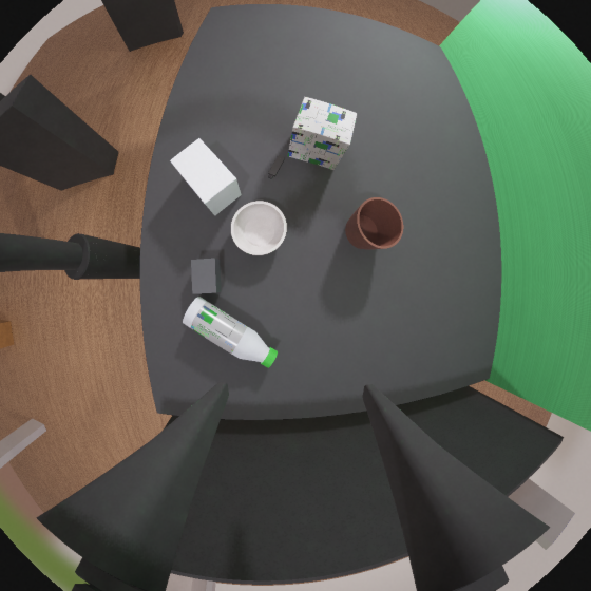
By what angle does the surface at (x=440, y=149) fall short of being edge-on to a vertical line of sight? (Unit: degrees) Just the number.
90
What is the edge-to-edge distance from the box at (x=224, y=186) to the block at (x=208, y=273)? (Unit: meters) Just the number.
0.074
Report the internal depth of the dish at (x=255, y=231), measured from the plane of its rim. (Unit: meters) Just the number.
0.030
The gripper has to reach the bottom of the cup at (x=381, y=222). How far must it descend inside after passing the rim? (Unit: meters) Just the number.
0.071
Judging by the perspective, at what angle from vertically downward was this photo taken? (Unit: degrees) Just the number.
8
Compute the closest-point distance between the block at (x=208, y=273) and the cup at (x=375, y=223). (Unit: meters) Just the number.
0.207
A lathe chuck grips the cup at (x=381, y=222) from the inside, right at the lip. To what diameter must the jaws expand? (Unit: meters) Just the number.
0.071
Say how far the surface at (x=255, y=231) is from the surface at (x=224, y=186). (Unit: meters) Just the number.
0.094
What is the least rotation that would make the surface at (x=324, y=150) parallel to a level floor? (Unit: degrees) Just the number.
90
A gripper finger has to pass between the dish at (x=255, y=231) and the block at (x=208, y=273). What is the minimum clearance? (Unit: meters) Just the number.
0.037
